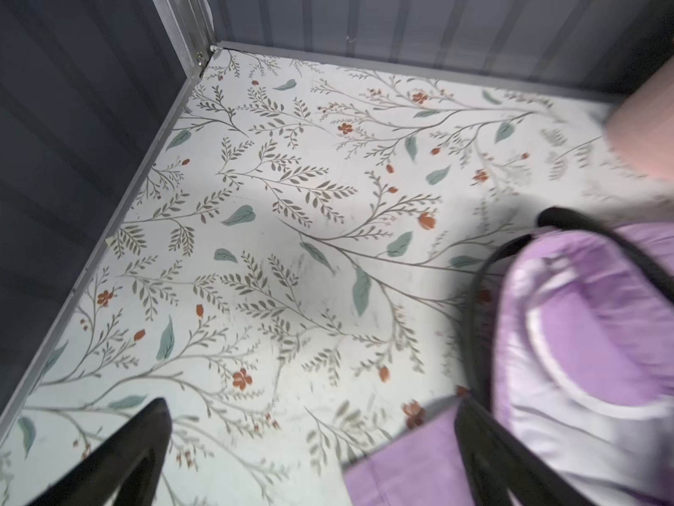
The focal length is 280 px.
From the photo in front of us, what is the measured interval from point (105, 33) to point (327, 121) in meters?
0.23

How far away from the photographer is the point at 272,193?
0.889ft

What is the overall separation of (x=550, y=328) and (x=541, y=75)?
287 millimetres

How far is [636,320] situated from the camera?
21.1cm

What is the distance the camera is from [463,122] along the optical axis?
12.33 inches

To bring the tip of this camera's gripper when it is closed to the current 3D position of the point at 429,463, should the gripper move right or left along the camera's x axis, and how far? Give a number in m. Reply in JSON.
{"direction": "right", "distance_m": 0.069}

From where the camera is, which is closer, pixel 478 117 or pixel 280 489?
pixel 280 489

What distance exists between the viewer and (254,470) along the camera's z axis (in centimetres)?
18.8

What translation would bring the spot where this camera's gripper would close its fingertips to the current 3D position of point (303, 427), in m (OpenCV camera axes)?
(-0.016, 0.065, 0.105)

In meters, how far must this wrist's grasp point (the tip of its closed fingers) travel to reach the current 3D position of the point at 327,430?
0.12

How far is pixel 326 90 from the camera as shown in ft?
1.07

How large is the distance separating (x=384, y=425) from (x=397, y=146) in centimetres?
23.7

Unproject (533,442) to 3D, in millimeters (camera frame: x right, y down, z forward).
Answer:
(132, 120, 206)

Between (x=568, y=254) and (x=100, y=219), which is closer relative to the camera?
(x=568, y=254)

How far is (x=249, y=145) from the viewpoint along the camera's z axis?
0.958ft

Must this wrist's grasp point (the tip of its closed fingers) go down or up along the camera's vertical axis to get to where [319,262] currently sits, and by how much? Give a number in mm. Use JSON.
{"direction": "up", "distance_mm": 43}

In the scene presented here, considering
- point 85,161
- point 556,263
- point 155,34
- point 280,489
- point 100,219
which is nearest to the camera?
point 280,489

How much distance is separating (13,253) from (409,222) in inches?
13.31

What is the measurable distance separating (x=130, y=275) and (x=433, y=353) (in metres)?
0.26

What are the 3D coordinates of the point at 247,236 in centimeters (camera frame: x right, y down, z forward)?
(-8.3, -1.4, 25.2)

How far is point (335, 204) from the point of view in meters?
0.27

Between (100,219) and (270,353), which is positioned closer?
(270,353)

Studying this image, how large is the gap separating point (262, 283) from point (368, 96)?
0.23 meters

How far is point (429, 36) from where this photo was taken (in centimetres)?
34.1

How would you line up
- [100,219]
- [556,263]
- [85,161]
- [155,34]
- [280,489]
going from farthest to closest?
[155,34]
[100,219]
[85,161]
[556,263]
[280,489]

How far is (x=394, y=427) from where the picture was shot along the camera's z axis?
20.4 cm

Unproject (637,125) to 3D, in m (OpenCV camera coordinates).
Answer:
(0.270, -0.109, 0.284)
